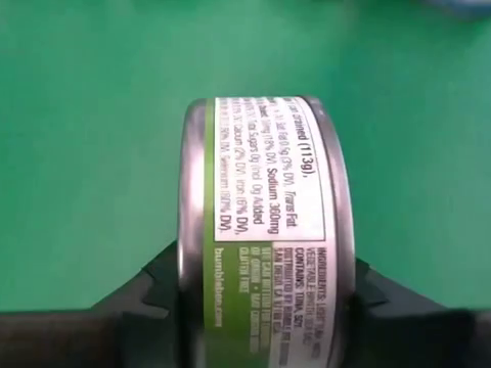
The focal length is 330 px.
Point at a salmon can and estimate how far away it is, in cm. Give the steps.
Pixel: (266, 226)
Edges: (178, 232), (352, 232)
Span in the image = 352 − 178 = 174 px
True span ≈ 3.1 cm
Depth = focal length × true span ÷ span in the image = 330 × 3.1 ÷ 174 = 5.9 cm
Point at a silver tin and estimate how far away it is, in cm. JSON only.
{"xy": [193, 144], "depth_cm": 6.8}
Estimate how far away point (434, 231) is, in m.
0.14
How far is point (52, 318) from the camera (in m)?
0.04
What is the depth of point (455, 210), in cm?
13.9
